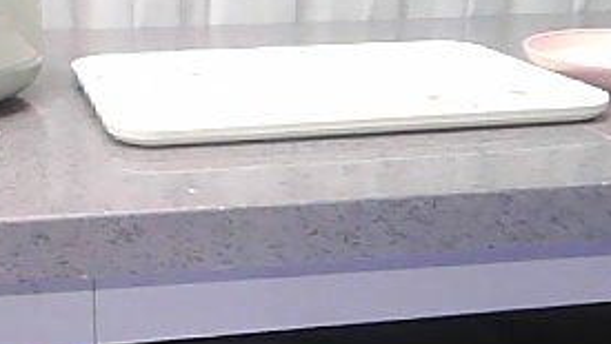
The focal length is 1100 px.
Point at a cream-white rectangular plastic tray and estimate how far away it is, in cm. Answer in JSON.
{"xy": [367, 76], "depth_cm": 92.5}
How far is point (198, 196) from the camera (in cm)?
64.6
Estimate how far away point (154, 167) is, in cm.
69.8
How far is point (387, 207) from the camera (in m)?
0.65
